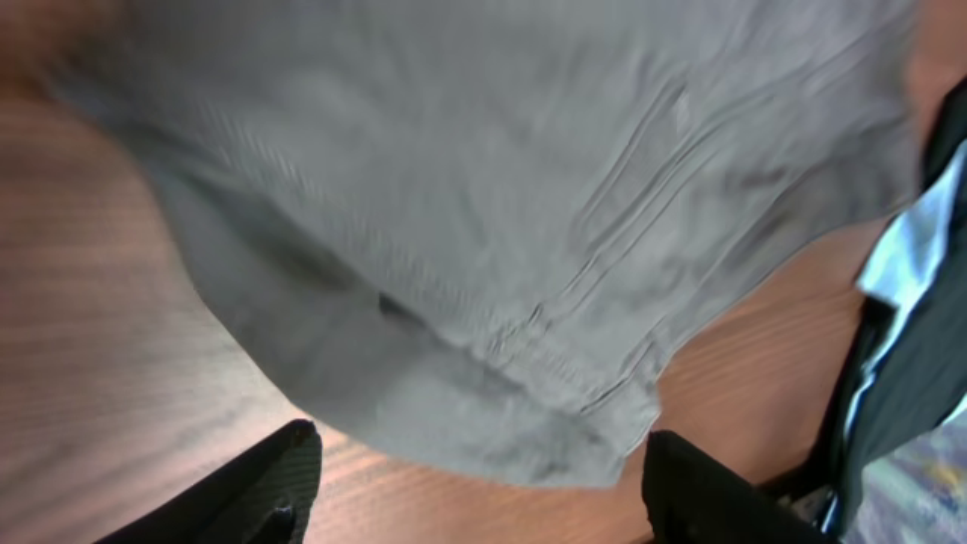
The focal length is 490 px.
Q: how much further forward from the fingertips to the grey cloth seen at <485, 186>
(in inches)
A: 4.5 in.
